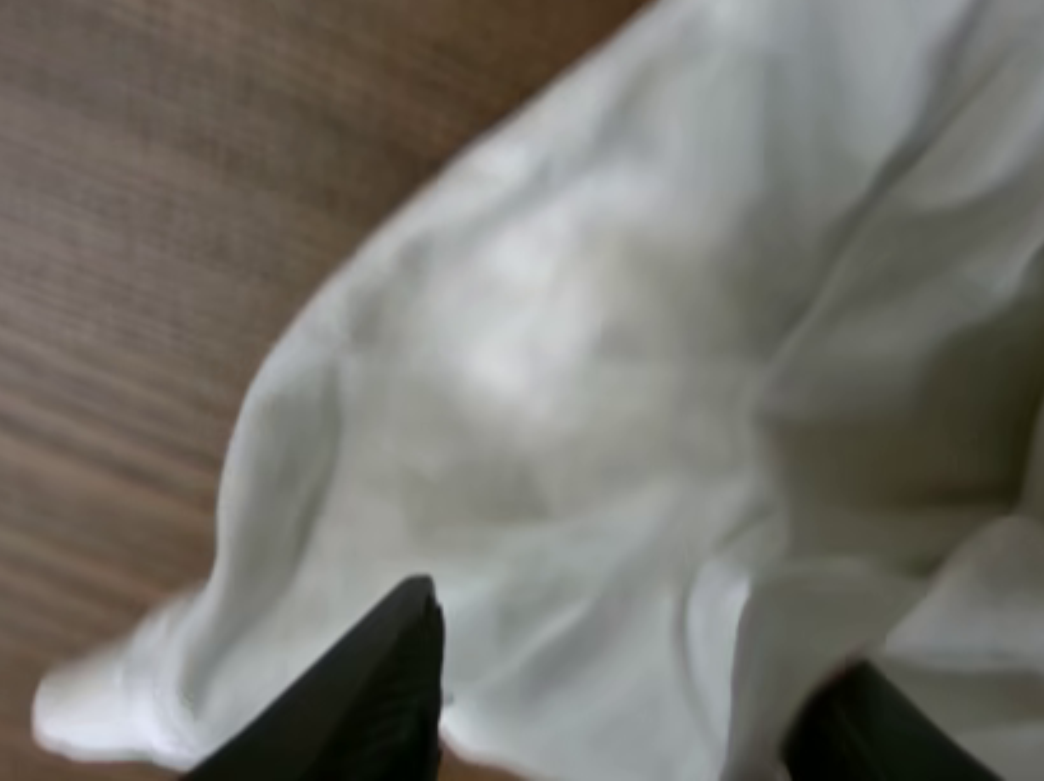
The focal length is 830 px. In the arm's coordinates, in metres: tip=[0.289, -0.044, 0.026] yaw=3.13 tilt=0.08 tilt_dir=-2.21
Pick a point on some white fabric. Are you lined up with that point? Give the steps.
White fabric: pixel (869, 347)
Going straight down, the gripper lands at: (588, 473)
Offset right in the picture ≈ 0.040 m
Offset up in the picture ≈ 0.020 m
Picture right, in the arm's axes = (cos(yaw), sin(yaw)) = (cos(3.13), sin(3.13)) = (-1.000, 0.012)
Picture up, in the arm's axes = (-sin(yaw), cos(yaw)) = (-0.012, -1.000)
Move = offset right × picture right + offset up × picture up = 0.040 × (-1.000, 0.012) + 0.020 × (-0.012, -1.000) = (-0.040, -0.020) m
Target = tip + move = (0.289, -0.044) + (-0.040, -0.020) = (0.249, -0.064) m
Length of the move = √((-0.040)² + (-0.020)²) = 0.045 m
Lined up (within 0.02 m)? 0.045 ≥ 0.02, so no
